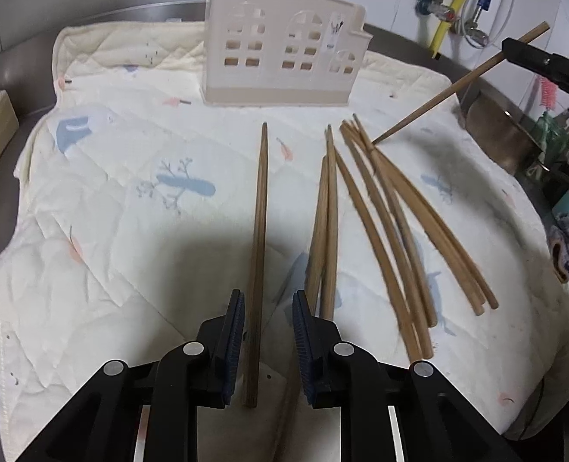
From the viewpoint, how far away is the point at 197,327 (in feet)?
0.419

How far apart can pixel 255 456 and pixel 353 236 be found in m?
0.155

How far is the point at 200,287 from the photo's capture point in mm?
142

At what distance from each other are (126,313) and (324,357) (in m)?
0.108

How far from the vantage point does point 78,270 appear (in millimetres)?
125

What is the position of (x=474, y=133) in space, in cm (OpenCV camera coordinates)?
(36.8, -18.5, 39.1)

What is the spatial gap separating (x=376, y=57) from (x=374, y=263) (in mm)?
396

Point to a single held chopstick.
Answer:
(459, 85)

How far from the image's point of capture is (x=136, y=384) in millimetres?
62

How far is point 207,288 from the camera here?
0.467 feet

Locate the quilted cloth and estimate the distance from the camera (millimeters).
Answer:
(101, 220), 150 millimeters

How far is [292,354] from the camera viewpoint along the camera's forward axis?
130 mm

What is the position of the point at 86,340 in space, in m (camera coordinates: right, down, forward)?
(-0.106, 0.060, 0.105)

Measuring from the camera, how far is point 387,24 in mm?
351

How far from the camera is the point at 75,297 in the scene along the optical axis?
11.5cm

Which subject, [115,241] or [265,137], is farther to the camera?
[265,137]

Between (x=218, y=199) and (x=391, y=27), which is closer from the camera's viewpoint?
(x=218, y=199)

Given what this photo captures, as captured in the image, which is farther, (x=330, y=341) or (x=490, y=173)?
(x=490, y=173)

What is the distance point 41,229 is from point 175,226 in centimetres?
10.6

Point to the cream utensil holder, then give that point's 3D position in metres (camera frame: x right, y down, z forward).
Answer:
[283, 53], at (0.001, -0.186, 0.233)
